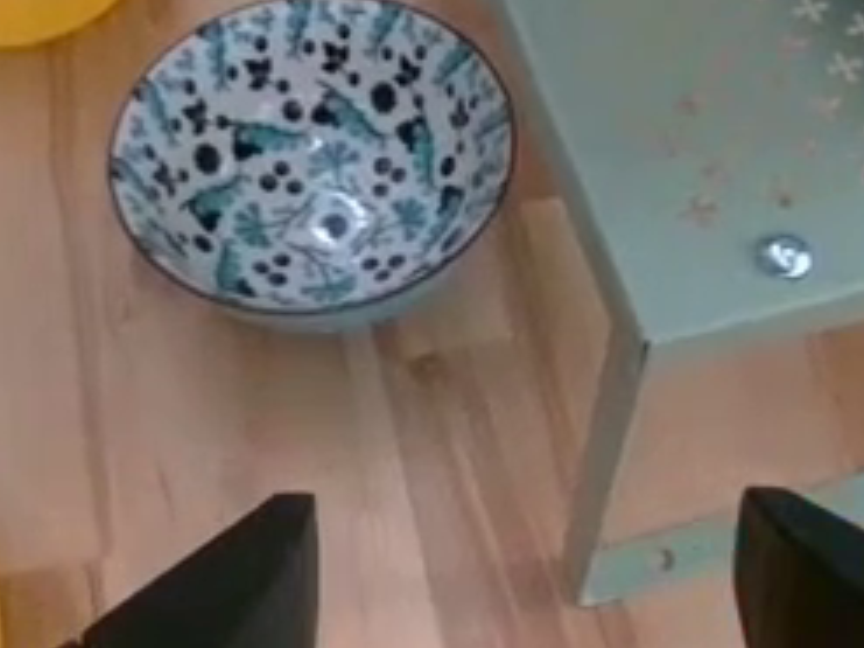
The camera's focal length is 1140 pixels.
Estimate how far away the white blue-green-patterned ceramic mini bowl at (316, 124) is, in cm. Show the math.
Physical size ≈ 11.1 cm
Edges: (234, 312), (389, 2)
Size in the image = √((389 − 234)² + (312 − 2)²) = 347 px
Depth = focal length × physical size ÷ size in the image = 1140 × 11.1 ÷ 347 = 36.5 cm
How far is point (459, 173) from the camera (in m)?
0.361
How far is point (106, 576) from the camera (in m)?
0.332
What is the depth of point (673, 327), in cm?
19.3
